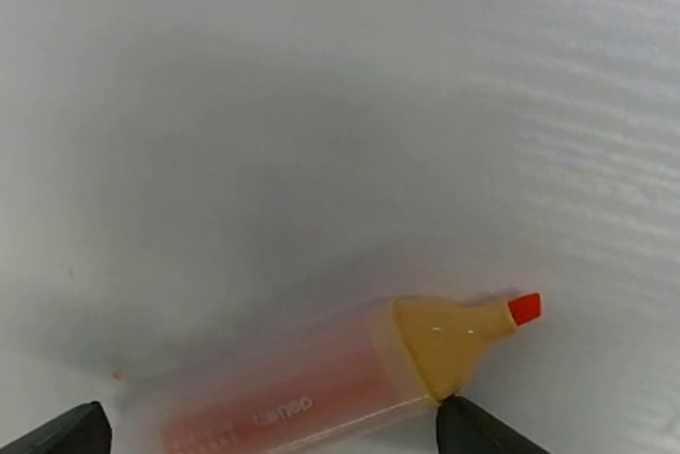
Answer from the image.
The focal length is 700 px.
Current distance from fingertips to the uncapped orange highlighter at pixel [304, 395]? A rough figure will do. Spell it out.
one centimetre
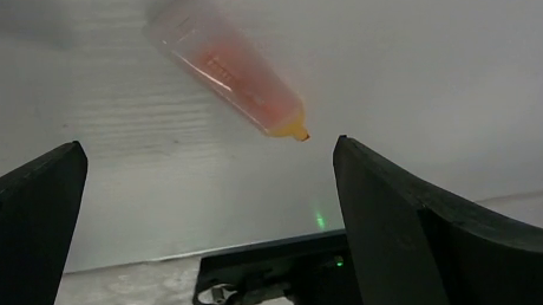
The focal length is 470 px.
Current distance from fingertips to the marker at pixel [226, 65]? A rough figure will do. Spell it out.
five centimetres
